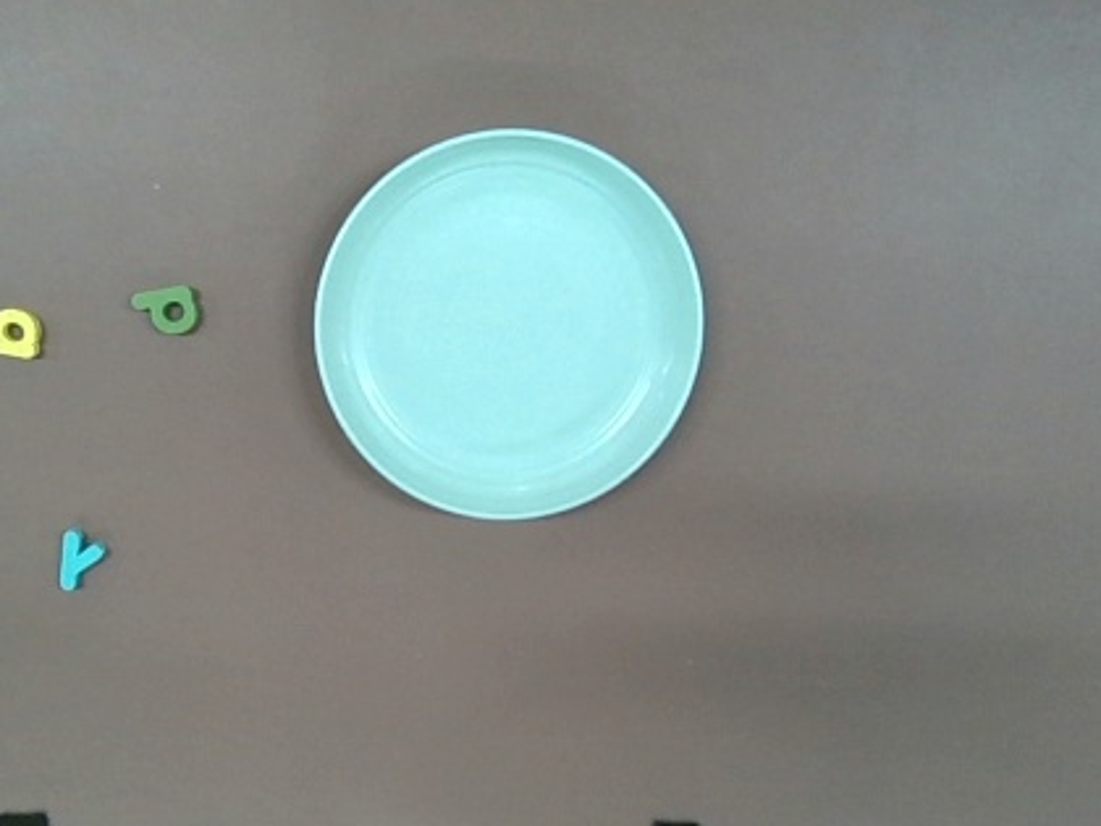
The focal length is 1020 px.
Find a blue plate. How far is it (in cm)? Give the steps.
Position in the image: (509, 305)
Edges: (315, 325), (701, 325)
Size in pixels = 701 - 315 = 386 px
Actual size: about 19.8 cm
Distance from the camera = focal length * actual size / size in pixels = 1020 * 19.8 / 386 = 52.3 cm
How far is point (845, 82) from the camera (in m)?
0.516
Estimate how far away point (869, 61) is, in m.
0.514
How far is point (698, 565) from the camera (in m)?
0.571
